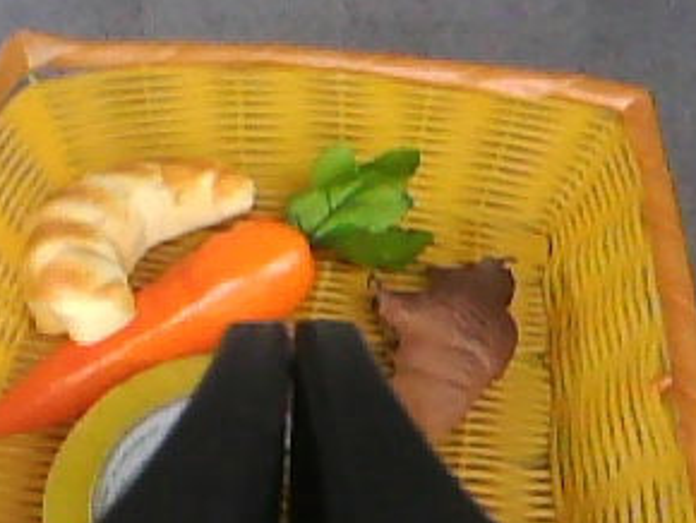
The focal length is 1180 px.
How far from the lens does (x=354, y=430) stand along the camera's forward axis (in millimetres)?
92

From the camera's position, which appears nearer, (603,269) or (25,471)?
(25,471)

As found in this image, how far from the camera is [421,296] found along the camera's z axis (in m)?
0.472

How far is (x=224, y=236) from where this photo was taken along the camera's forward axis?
0.475m

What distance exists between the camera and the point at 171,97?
0.518 meters

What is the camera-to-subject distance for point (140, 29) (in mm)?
626

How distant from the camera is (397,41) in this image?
2.059 ft

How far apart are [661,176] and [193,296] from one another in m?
0.193

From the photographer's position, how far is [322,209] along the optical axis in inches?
19.53

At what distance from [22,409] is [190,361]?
6.9cm

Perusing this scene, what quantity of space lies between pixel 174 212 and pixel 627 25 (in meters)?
0.298

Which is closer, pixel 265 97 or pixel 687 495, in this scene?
pixel 687 495

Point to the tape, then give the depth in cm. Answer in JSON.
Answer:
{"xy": [109, 464], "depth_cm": 39.7}

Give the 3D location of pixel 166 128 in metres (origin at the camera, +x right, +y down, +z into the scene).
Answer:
(-0.081, -0.059, 0.523)

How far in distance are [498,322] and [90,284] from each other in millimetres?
157

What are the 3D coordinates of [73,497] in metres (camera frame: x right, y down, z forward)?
(-0.088, 0.075, 0.388)

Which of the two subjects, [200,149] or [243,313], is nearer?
[243,313]

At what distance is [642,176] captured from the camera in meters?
0.481
